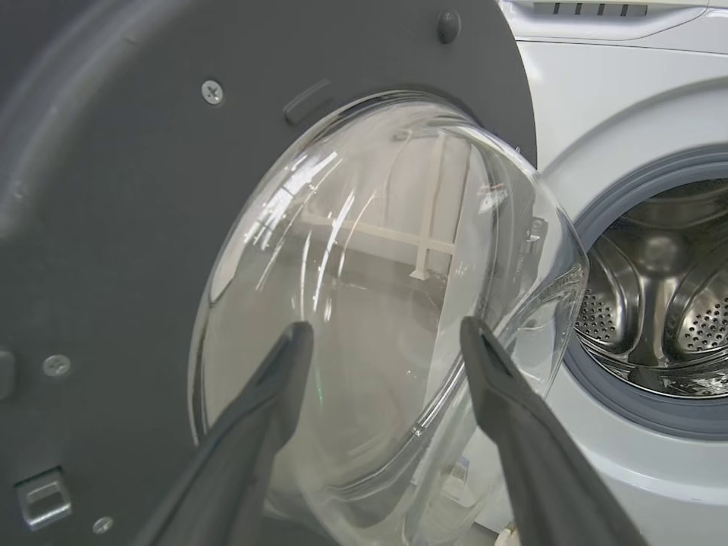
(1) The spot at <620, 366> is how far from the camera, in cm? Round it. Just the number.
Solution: 44
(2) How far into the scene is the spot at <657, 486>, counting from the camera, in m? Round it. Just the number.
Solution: 0.42
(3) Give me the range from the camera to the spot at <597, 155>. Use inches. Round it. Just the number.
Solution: 14
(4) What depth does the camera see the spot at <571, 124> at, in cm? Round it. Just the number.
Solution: 36
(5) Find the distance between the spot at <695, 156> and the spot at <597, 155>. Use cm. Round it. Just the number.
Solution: 9
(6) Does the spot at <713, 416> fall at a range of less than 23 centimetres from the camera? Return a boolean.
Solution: False
